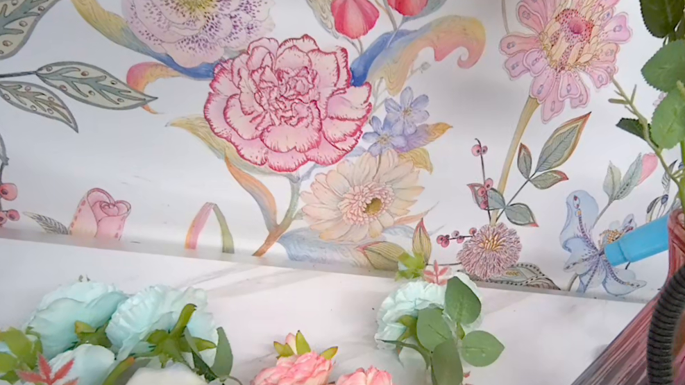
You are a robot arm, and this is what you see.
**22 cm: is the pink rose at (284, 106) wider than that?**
No

